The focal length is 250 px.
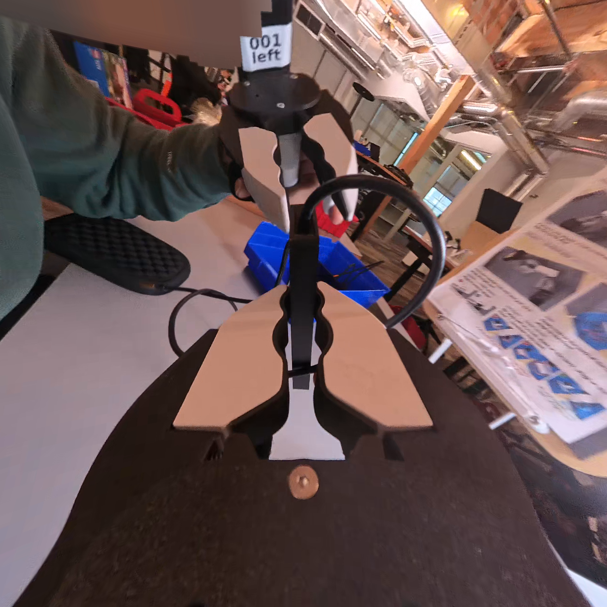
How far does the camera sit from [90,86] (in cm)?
29.6

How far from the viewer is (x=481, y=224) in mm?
1952

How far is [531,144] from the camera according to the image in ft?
12.117

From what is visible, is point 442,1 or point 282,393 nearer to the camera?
point 282,393

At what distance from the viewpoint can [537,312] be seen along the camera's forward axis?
0.393 meters

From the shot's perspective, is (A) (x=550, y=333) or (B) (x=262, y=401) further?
(A) (x=550, y=333)

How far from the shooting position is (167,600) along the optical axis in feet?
0.121

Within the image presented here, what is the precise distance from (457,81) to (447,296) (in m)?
4.939

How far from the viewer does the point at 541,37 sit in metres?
2.958

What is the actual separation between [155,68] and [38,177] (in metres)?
5.152

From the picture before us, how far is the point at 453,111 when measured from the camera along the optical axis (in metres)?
3.932

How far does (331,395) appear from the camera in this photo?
2.78 inches

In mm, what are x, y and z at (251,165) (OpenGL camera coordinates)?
(-35, 93, -173)

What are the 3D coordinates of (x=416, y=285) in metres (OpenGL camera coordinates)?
(2.072, 0.340, -4.681)

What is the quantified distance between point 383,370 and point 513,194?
6.031 m

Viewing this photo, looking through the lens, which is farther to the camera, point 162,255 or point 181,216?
point 162,255

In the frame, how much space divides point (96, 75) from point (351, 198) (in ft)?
3.996

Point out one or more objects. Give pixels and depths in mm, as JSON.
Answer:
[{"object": "blue bin", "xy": [343, 266], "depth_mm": 710}, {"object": "green sleeve", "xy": [115, 164], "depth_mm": 331}]
